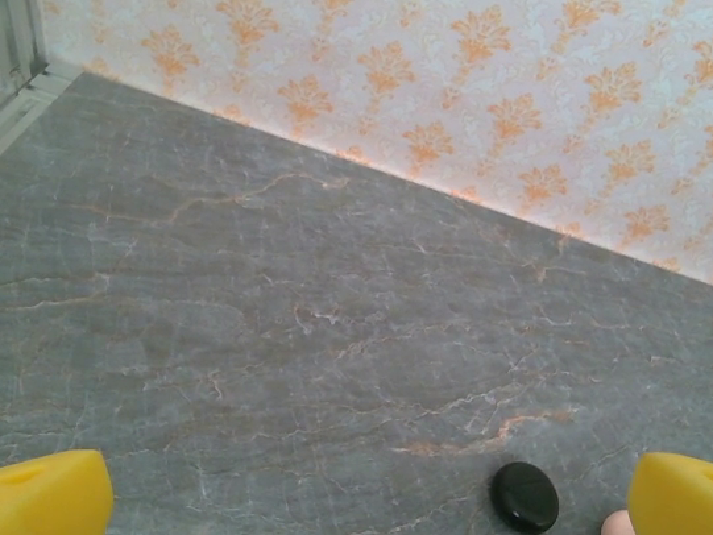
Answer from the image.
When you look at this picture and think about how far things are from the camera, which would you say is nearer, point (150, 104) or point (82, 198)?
Point (82, 198) is closest.
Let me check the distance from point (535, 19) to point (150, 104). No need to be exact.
About 38 cm apart.
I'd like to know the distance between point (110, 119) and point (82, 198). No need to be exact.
They're about 11 cm apart.
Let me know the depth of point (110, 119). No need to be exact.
The camera is 50 cm from point (110, 119).
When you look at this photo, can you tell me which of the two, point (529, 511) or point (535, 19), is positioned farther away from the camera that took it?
The farther one is point (535, 19).
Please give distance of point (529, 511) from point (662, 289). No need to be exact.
It's about 38 cm.
